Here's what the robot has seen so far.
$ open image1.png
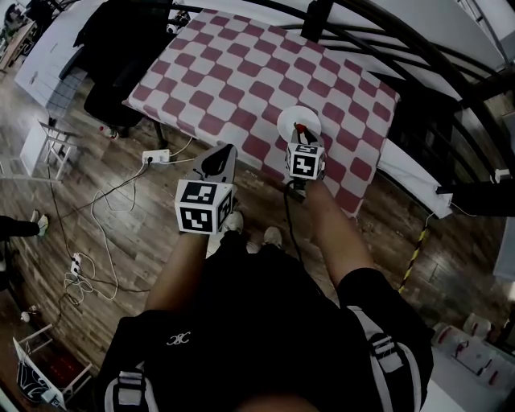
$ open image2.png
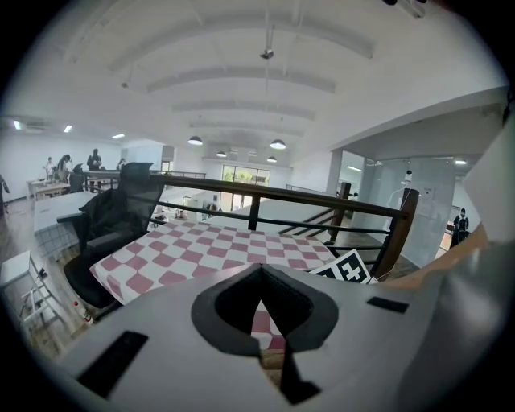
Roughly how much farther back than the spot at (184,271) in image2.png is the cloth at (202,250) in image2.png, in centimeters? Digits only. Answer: 13.0
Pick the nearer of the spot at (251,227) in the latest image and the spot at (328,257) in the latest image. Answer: spot at (328,257) in the latest image
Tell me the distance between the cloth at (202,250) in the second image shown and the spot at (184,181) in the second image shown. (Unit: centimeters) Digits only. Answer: 55.3
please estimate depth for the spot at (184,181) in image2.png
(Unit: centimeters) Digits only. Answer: 78.0
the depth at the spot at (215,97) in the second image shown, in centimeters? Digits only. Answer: 308.2
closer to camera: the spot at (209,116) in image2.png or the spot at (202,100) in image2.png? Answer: spot at (202,100) in image2.png
